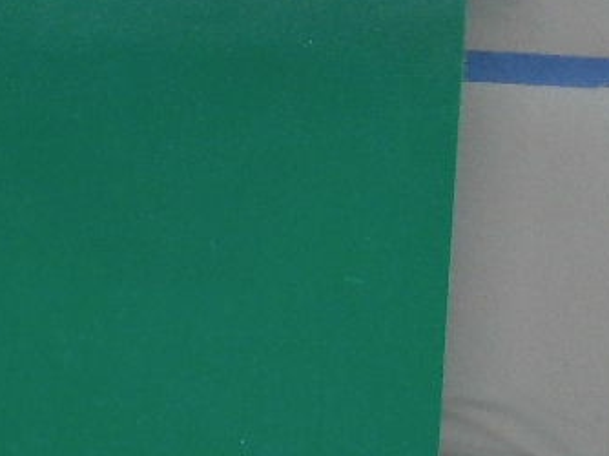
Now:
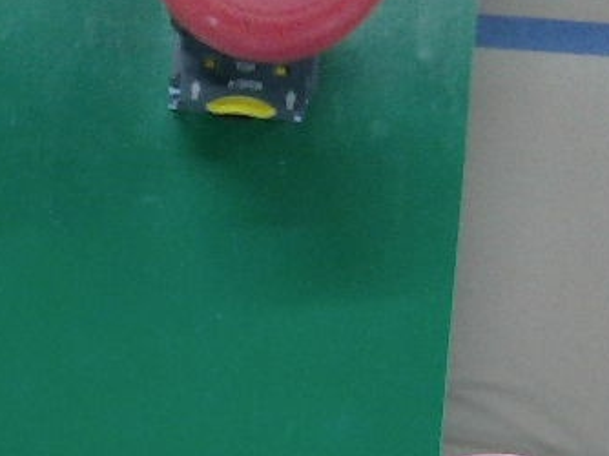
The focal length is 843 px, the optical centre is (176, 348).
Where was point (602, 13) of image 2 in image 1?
[582, 48]
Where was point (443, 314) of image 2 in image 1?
[438, 346]
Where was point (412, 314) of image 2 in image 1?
[409, 347]
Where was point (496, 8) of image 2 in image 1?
[481, 44]
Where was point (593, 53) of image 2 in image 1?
[573, 86]
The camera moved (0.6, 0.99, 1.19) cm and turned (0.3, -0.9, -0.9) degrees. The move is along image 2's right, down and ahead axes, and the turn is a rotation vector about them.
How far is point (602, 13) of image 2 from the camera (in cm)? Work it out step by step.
Same point in image 1: (582, 48)
Lens distortion: small
Corrected for the turn = (582, 48) rotated by (-0.3, 0.9, 0.9) degrees = (602, 57)
Disparity in y = 57 - 13 = 44 px
Pixels from centre = 57 - 348 = -291 px
Depth = (focal length * move down - pixels from centre * move ahead) / disparity = (843 * 0.99 - (-291) * 1.19) / 44 = (834.57 - (-346.29)) / 44 = 1180.86 / 44 = 26.8 cm
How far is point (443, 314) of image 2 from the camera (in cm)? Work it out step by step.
Same point in image 1: (438, 346)
Lens distortion: small
Corrected for the turn = (438, 346) rotated by (-0.3, 0.9, 0.9) degrees = (453, 355)
Disparity in y = 355 - 314 = 41 px
Pixels from centre = 355 - 348 = 7 px
Depth = (focal length * move down - pixels from centre * move ahead) / disparity = (843 * 0.99 - 7 * 1.19) / 41 = (834.57 - 8.33) / 41 = 826.24 / 41 = 20.2 cm
